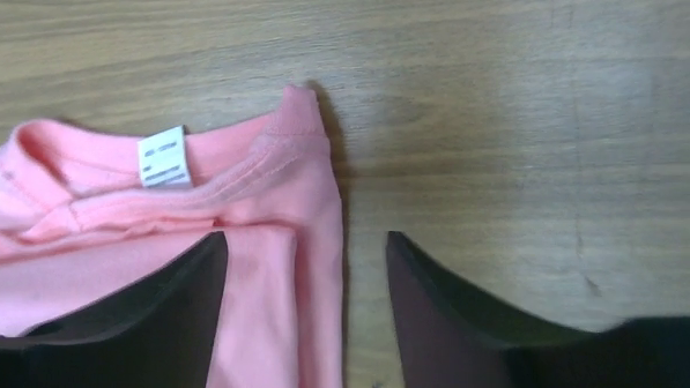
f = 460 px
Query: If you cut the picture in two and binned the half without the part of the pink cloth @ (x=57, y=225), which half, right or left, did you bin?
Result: right
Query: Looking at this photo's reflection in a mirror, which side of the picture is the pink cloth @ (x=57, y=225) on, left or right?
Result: right
